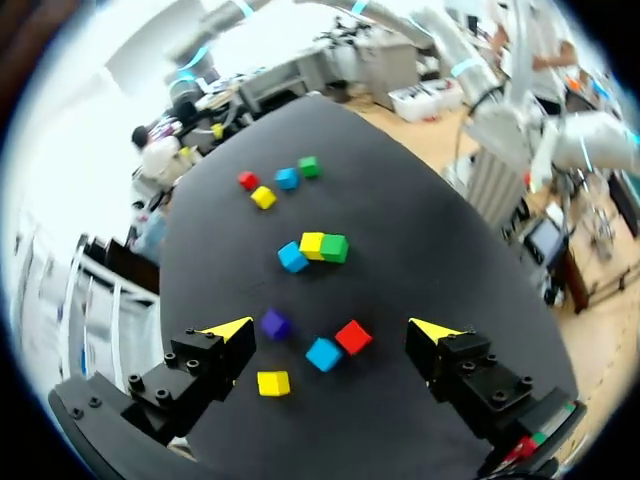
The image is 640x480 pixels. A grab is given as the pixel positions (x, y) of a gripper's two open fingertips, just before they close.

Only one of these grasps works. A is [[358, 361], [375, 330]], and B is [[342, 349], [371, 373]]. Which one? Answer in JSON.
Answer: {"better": "A", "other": "finger_hits_object"}

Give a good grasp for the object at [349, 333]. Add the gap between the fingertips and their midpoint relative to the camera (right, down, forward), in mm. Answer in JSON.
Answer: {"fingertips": [[338, 317], [375, 360]], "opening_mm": 74, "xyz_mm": [32, 116, 240]}

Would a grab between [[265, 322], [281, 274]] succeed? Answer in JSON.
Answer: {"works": false, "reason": "finger_hits_object"}

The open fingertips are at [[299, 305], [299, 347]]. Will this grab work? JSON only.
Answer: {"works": false, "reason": "slips"}

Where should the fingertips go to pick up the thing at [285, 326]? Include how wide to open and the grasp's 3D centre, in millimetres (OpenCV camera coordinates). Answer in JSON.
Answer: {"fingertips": [[280, 347], [281, 306]], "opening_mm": 60, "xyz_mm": [-69, 116, 276]}

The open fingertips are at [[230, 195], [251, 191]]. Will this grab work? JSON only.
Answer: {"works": false, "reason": "slips"}

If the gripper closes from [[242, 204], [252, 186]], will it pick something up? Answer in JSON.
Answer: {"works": false, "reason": "finger_hits_object"}

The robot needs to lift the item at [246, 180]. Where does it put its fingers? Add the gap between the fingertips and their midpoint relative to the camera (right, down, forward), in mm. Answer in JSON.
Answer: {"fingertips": [[240, 191], [259, 175]], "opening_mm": 59, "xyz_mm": [-191, -146, 464]}

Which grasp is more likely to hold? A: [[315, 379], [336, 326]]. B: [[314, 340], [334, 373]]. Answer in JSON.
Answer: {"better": "B", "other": "blocked"}

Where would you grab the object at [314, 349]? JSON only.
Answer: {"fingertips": [[312, 341], [345, 367]]}

